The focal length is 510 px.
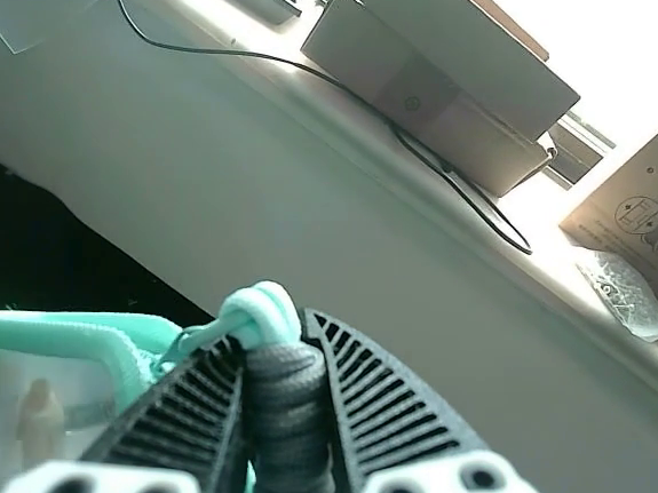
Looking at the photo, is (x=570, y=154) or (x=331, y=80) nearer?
(x=331, y=80)

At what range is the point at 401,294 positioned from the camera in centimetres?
42.1

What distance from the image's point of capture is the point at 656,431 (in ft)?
1.329

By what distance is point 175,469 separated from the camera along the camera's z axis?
0.083 meters

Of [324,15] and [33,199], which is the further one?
[33,199]

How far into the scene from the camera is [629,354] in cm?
37.7

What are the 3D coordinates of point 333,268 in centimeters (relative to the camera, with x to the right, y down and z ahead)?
(0.4, 1.8, 43.1)

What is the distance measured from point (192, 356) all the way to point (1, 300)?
39.3cm

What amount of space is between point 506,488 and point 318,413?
4.3cm

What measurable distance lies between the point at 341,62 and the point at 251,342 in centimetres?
31.2

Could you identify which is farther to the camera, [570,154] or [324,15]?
[570,154]

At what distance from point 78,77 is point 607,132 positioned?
1.672 ft

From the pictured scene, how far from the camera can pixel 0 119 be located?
47.4 cm

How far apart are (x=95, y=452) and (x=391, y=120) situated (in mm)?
350

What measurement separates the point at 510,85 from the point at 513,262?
0.124 meters

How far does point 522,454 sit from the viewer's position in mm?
465

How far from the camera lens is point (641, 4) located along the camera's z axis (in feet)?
1.631

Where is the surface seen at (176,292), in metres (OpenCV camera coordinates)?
(-0.151, 0.045, 0.516)

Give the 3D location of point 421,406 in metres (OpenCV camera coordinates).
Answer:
(0.017, 0.029, 0.094)

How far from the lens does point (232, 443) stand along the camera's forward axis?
3.66 inches

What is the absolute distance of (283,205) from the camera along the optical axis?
415 mm
